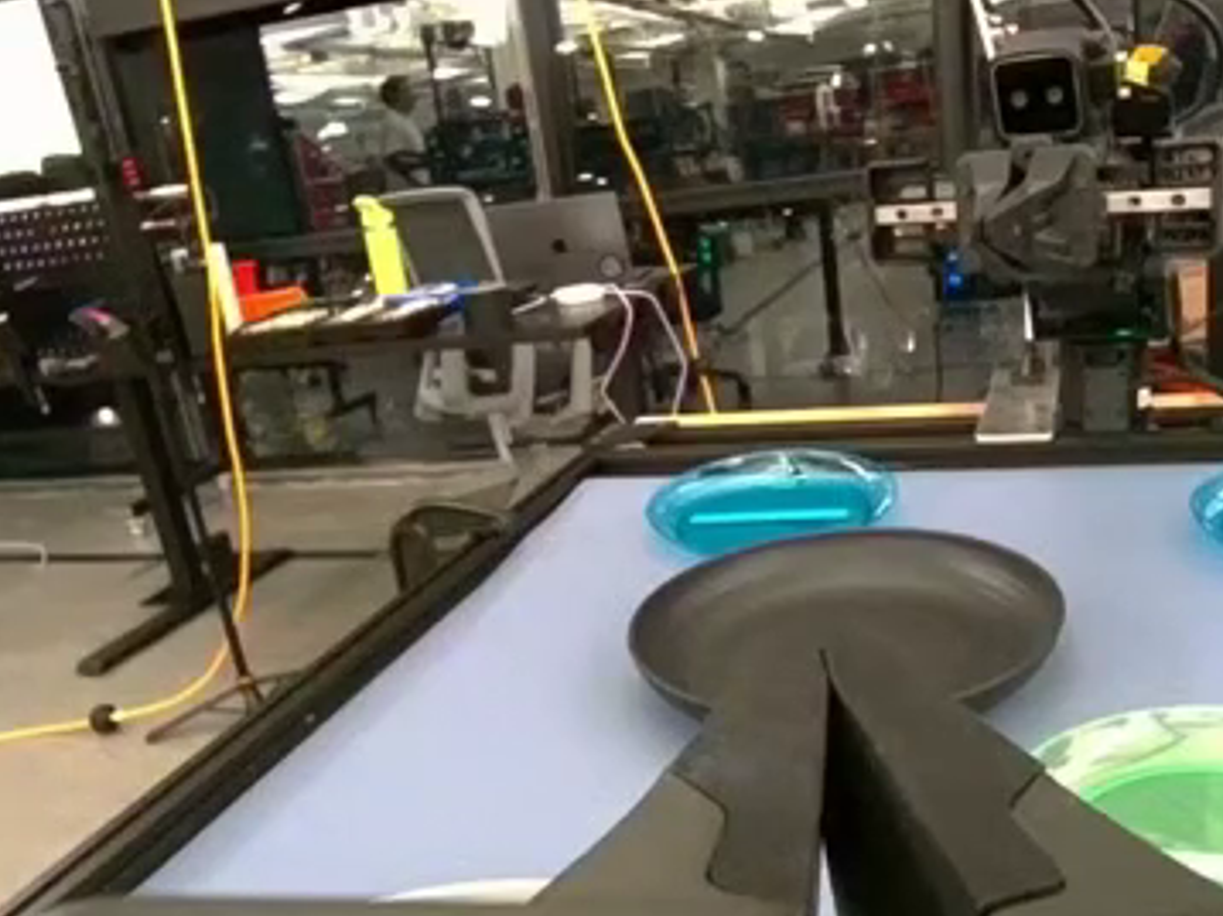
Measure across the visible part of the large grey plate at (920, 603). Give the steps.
Physical span ≈ 20.1 cm
Opposite edges: (629, 625), (1063, 615)
Span in pixels = √((1063 - 629)² + (625 - 615)²) = 434 px
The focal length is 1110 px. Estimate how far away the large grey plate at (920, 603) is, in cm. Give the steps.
Distance from the camera = focal length · physical span / span in pixels = 1110 · 20.1 / 434 = 51.4 cm
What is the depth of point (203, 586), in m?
3.43
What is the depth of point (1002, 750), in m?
0.08
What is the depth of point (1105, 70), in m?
0.55
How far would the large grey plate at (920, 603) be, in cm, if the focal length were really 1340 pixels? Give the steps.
Distance from the camera = focal length · physical span / span in pixels = 1340 · 20.1 / 434 = 62.1 cm
